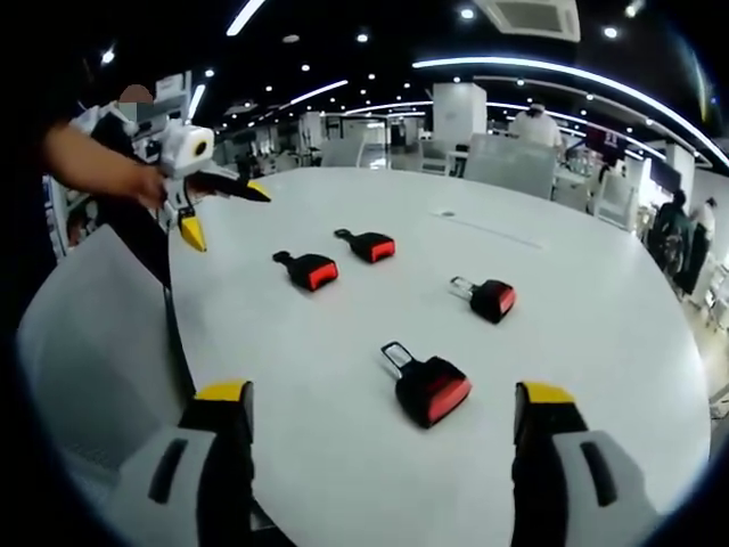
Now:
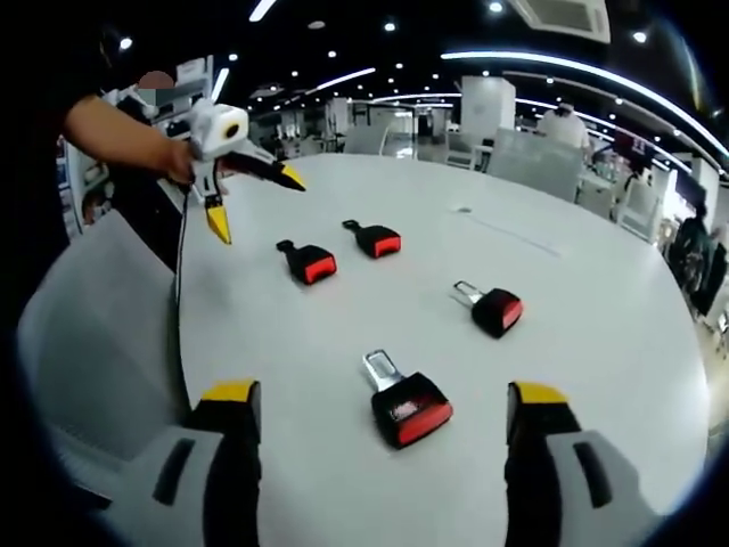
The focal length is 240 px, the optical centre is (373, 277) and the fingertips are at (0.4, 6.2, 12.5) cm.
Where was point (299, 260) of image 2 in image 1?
[299, 268]
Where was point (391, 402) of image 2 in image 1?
[414, 386]
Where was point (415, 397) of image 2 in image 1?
[436, 378]
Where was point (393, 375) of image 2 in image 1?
[410, 362]
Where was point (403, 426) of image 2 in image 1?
[431, 406]
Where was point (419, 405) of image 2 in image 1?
[441, 384]
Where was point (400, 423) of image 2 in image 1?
[427, 404]
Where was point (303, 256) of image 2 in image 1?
[303, 265]
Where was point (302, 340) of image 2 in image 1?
[314, 340]
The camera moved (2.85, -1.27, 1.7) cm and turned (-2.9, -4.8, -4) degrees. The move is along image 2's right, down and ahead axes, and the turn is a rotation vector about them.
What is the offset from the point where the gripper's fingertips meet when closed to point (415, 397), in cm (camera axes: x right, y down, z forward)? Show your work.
Match in image 1: (436, 378)
Lens distortion: small
Without the rotation = (436, 378) rotated by (2.9, 4.8, 4) degrees = (450, 371)
Disparity in x = 450 - 415 = 35 px
Pixels from centre = 450 - 373 = 77 px
Depth = (focal length * move right - pixels from centre * move ahead) / disparity = (240 * 2.85 - 77 * 1.7) / 35 = (684 - 130.9) / 35 = 553.1 / 35 = 15.8 cm
Right of the camera: about 3.0 cm
Down from the camera: about 8.7 cm
Offset = (right, down, depth) - fingertips = (3.0, 8.7, 15.8) - (0.4, 6.2, 12.5) = (2.6, 2.5, 3.3) cm
Is that point where the fingertips would close? no
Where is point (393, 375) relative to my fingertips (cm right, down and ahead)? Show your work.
Match in image 1: (410, 362)
Lens distortion: small
Without the rotation = (410, 362) rotated by (2.9, 4.8, 4) degrees = (424, 353)
Disparity in x = 424 - 393 = 31 px
Pixels from centre = 424 - 373 = 51 px
Depth = (focal length * move right - pixels from centre * move ahead) / disparity = (240 * 2.85 - 51 * 1.7) / 31 = (684 - 86.7) / 31 = 597.3 / 31 = 19.3 cm
Right of the camera: about 1.7 cm
Down from the camera: about 8.3 cm
Offset = (right, down, depth) - fingertips = (1.7, 8.3, 19.3) - (0.4, 6.2, 12.5) = (1.3, 2.1, 6.8) cm
Is that point where the fingertips would close? no
